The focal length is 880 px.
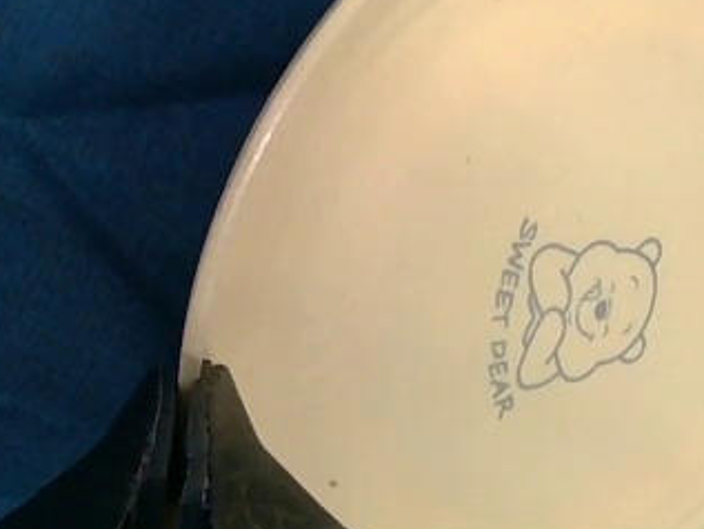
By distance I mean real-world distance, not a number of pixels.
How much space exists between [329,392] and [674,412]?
0.301 ft

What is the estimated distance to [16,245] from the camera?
0.556 ft

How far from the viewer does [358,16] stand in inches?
5.60

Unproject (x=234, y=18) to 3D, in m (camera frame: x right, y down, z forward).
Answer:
(-0.023, -0.048, 0.172)

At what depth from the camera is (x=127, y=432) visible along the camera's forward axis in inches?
4.13

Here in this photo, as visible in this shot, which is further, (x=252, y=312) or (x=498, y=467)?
(x=498, y=467)

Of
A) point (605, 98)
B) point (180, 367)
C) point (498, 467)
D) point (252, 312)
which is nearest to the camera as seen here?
point (180, 367)

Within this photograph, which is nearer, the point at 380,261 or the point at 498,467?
the point at 380,261

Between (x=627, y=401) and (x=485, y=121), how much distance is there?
80 mm

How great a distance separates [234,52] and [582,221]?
0.078m

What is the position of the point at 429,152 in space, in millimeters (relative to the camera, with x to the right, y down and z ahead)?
(14, -20, 164)

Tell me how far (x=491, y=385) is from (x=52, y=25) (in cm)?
11.6

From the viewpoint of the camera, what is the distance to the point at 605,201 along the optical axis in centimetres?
18.6

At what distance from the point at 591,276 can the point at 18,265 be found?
0.389 ft

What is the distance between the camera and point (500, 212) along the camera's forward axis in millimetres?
177

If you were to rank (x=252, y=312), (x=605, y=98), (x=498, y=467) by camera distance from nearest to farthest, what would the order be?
(x=252, y=312) → (x=605, y=98) → (x=498, y=467)

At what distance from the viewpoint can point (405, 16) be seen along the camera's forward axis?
149mm

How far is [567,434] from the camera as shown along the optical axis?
0.674 feet

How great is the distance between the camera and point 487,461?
0.197 m

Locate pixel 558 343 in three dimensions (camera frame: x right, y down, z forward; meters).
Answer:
(0.043, 0.017, 0.195)

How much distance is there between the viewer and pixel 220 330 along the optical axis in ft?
0.491

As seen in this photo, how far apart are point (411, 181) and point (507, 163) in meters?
0.021
